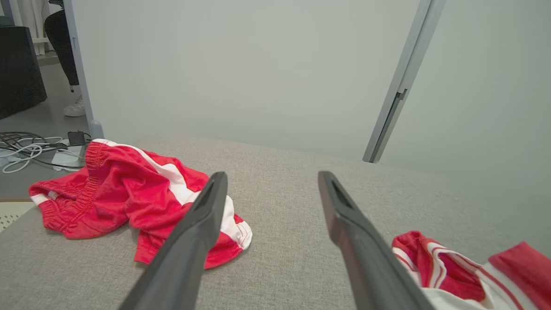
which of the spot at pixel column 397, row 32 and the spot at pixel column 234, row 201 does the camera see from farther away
the spot at pixel column 397, row 32
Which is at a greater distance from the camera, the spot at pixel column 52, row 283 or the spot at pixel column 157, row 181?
the spot at pixel column 157, row 181
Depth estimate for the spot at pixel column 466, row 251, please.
11.6in
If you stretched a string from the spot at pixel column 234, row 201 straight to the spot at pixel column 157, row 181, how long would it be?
4.0in
